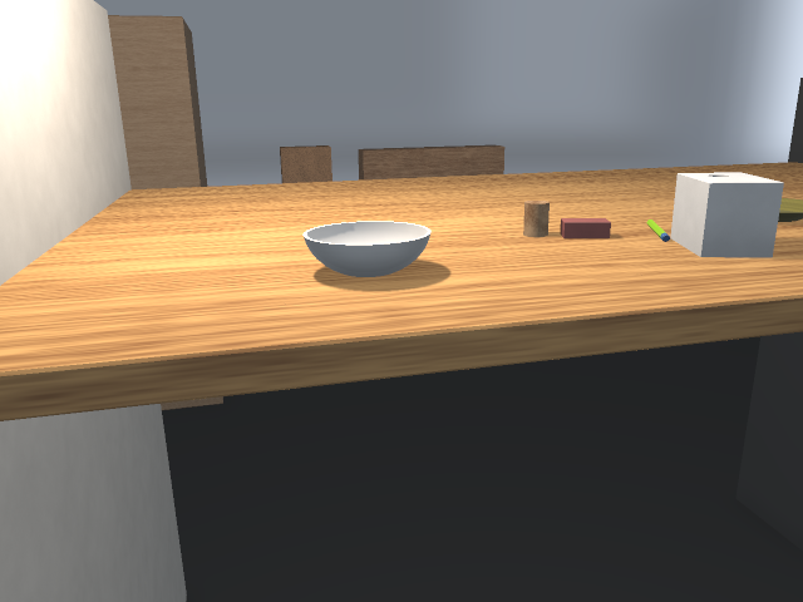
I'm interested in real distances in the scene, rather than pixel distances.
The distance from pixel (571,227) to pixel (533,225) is 4.0 centimeters.
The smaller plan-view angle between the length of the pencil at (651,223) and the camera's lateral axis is 79 deg.
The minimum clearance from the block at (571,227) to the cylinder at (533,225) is 1.4 centimeters.
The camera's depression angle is 17 deg.
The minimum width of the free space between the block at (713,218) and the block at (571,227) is 6.4 centimeters.
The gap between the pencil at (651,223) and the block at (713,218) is 0.5 centimeters.
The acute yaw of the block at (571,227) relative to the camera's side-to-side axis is 4 deg.
